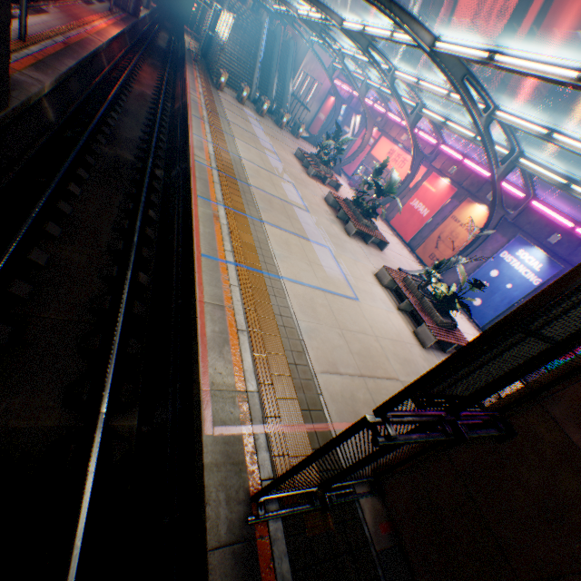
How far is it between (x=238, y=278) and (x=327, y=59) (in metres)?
35.8

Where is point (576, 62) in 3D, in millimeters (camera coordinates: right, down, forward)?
(18182, -14540, 18500)

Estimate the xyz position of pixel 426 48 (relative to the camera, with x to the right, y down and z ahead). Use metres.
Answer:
(3.90, -6.96, 8.35)

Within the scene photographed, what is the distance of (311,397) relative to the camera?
19.1 feet

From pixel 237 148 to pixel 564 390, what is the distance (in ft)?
52.2

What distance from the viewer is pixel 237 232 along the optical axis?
8.91 m

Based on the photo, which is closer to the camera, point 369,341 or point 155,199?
point 369,341

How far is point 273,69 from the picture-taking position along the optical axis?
31.8 metres

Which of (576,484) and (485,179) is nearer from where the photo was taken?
(576,484)

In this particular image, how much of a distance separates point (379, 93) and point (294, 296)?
765 inches

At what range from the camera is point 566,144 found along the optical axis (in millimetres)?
8281

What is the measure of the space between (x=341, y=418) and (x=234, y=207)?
753 cm

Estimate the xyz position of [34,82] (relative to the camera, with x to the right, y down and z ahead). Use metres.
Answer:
(-7.71, -6.26, 8.73)

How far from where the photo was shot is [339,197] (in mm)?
17188

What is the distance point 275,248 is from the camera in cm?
952

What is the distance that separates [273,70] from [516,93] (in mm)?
31476

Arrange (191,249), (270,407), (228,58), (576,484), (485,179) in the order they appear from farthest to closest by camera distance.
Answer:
(228,58)
(485,179)
(191,249)
(270,407)
(576,484)

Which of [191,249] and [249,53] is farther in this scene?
[249,53]

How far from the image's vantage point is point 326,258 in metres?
11.2

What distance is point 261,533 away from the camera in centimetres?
374

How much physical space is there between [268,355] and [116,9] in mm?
35368

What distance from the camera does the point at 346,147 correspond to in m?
28.7

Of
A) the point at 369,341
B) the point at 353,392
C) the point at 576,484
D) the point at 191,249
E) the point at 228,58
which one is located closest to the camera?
the point at 576,484
